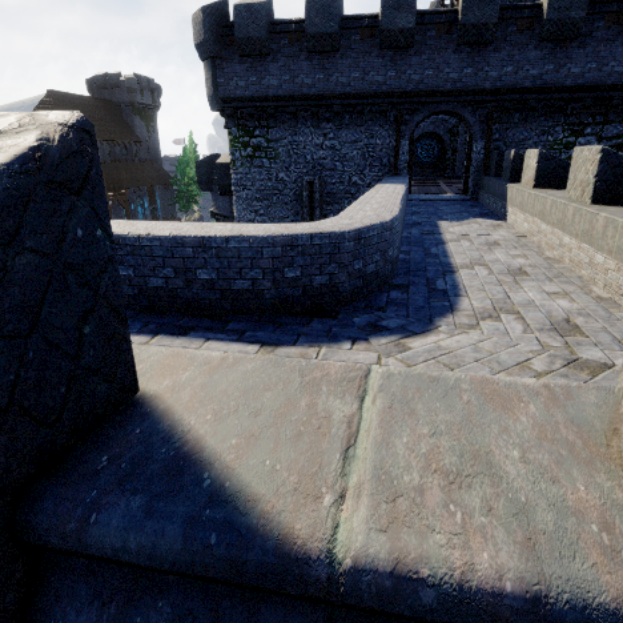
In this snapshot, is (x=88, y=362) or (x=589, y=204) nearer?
(x=88, y=362)

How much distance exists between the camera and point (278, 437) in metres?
1.38

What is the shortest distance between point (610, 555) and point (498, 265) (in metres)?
7.31

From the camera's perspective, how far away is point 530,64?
53.0 feet

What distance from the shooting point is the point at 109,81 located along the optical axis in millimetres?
60610

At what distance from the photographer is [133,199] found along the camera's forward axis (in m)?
58.2

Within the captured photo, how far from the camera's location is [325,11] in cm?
1669

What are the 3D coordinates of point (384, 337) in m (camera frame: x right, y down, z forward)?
(0.81, 0.28, 4.68)

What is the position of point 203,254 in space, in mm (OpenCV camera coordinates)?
(-1309, -693, 5221)

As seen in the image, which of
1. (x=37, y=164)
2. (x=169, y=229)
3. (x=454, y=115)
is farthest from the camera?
(x=454, y=115)

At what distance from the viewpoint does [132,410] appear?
1550mm

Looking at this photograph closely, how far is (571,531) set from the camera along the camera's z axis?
1010 mm

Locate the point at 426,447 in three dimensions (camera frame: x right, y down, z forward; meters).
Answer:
(0.36, 0.42, 1.32)

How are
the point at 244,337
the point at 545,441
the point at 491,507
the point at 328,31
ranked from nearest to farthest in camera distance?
the point at 491,507 < the point at 545,441 < the point at 244,337 < the point at 328,31

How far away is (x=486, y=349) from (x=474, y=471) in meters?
3.44

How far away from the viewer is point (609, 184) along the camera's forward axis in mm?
7219

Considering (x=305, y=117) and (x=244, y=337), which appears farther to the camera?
(x=305, y=117)

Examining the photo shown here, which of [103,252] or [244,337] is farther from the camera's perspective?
[244,337]

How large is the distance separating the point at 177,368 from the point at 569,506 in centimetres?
148

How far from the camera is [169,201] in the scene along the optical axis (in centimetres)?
6746

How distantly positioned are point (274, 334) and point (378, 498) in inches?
147

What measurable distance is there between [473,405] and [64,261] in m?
1.42

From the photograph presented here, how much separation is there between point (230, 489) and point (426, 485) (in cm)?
54
